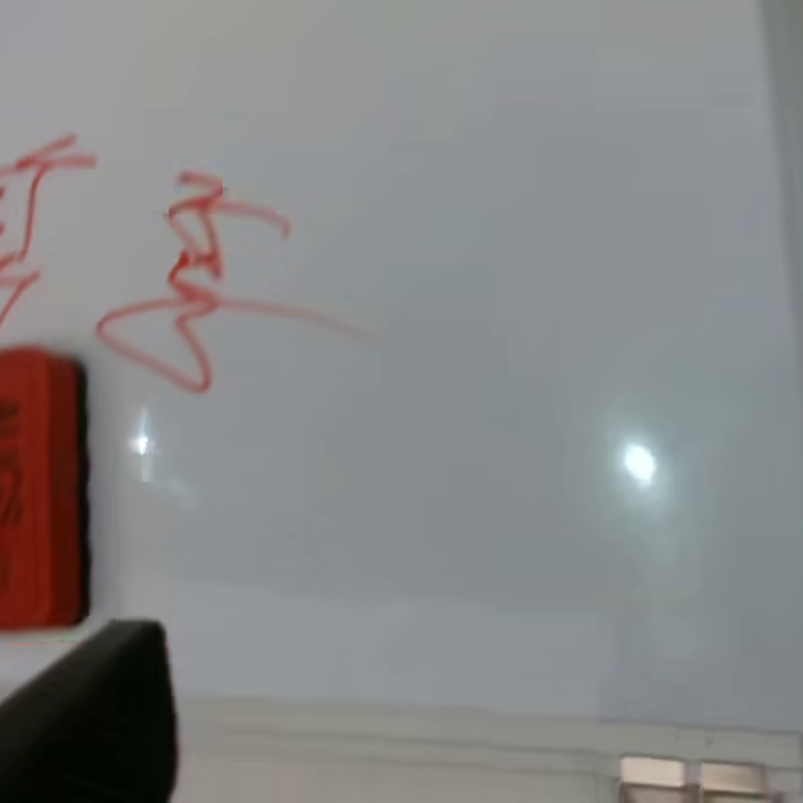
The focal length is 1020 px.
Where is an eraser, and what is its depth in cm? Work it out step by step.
Pixel: (19, 397)
Edge pixels: (21, 348), (21, 628)
Size in the image = 628 - 348 = 280 px
Physical size ≈ 10.1 cm
Distance = focal length × physical size / size in the image = 1020 × 10.1 / 280 = 36.8 cm
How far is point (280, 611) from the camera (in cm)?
35.4
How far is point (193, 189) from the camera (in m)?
0.395
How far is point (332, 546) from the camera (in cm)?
35.3
